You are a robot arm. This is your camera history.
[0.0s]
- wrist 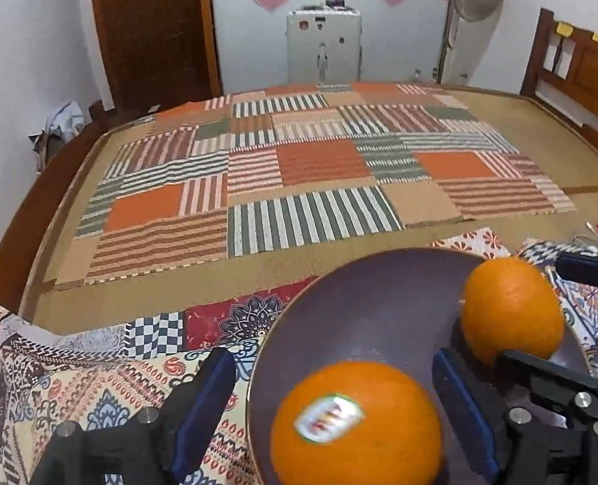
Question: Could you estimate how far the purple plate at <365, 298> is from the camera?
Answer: 17.5 cm.

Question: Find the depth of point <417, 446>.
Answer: 8.4 cm.

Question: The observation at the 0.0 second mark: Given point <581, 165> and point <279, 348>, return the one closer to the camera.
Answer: Point <279, 348>.

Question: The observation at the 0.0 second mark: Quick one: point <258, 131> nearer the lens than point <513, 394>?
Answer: No.

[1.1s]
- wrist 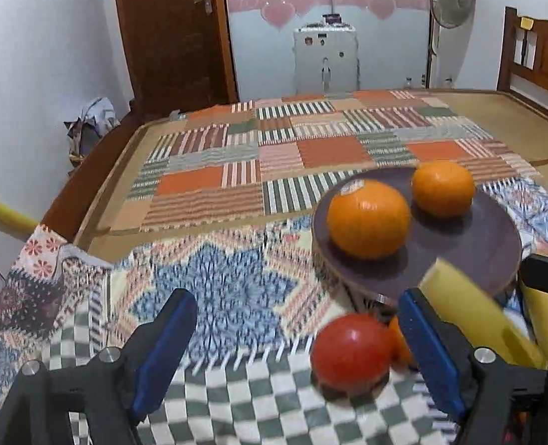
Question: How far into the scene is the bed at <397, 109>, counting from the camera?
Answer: 104.0 cm.

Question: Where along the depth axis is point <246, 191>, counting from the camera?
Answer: 70.6 cm.

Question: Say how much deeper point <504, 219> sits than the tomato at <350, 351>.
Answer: 8.2 cm.

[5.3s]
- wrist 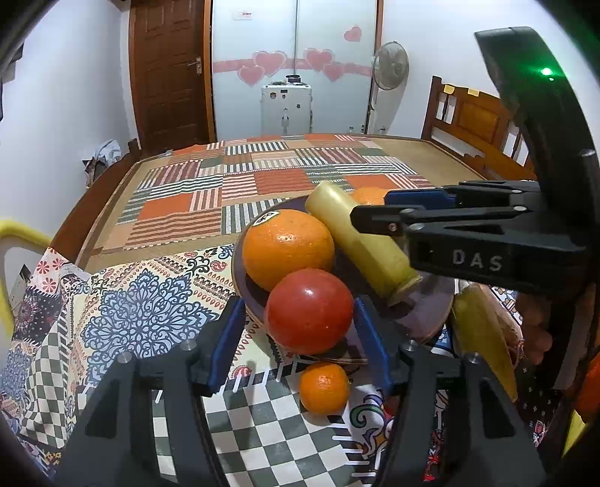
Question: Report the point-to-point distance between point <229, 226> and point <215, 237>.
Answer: 5.0 cm.

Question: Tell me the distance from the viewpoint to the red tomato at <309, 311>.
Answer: 10.9 cm.

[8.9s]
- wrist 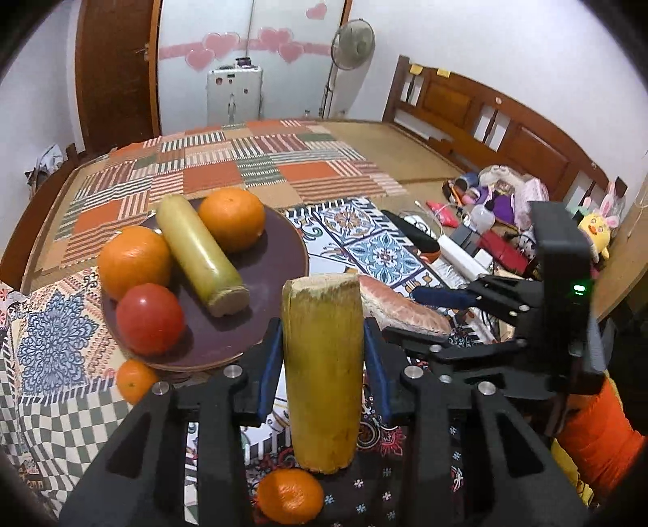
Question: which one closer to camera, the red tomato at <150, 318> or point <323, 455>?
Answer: Point <323, 455>.

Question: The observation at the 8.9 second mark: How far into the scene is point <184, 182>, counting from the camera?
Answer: 64.0 cm.

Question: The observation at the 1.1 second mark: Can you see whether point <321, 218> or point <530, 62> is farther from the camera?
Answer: Point <530, 62>.

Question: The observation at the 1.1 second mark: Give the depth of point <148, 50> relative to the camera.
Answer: 217.7 cm.

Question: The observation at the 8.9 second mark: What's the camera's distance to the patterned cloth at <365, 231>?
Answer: 29.1 cm.

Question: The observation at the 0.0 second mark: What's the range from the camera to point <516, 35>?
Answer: 108.8 cm.

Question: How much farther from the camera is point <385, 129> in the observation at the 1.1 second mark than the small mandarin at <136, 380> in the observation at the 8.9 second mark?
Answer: 78.2 cm.

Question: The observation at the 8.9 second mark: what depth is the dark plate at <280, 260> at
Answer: 22.1 cm.

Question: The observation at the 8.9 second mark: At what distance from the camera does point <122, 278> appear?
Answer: 13.4 cm.

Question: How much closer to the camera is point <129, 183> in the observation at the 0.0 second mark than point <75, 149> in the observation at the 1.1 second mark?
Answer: 81.0 cm.

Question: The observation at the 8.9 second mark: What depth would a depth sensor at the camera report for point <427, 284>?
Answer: 24.5 cm.

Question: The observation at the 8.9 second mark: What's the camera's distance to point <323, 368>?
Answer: 9.6 cm.

